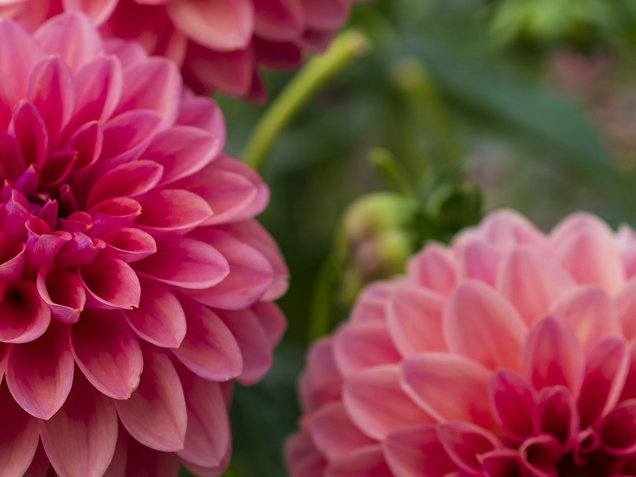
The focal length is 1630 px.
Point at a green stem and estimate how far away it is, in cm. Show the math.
Location: (302, 93)
Edges: (242, 158), (359, 32)
Size in pixels = sqrt((359 - 242)^2 + (158 - 32)^2) = 172 px
Real size: about 4.0 cm
Distance = focal length * real size / size in pixels = 1630 * 4.0 / 172 = 37.9 cm
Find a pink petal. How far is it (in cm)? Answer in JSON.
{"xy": [82, 437], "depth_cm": 27.0}
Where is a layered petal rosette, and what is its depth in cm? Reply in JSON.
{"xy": [16, 283], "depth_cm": 27.6}
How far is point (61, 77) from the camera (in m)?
0.283
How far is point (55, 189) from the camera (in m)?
0.286
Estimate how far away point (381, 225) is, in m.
0.367
